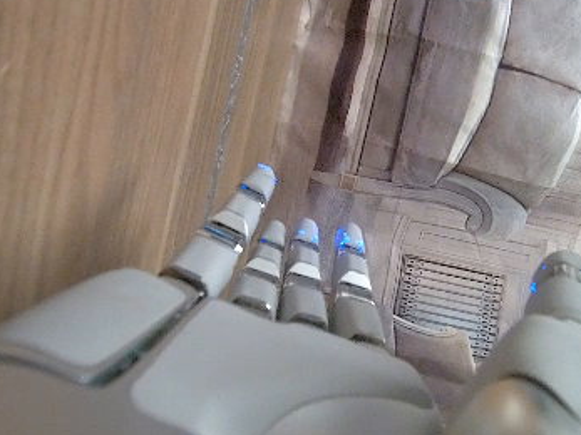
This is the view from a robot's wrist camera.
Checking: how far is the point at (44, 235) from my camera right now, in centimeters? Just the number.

16.2

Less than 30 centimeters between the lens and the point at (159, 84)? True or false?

true

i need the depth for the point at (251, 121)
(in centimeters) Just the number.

44.2

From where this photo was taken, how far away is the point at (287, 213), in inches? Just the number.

23.0

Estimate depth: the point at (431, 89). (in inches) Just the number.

20.6

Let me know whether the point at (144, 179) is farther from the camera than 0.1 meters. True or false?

true

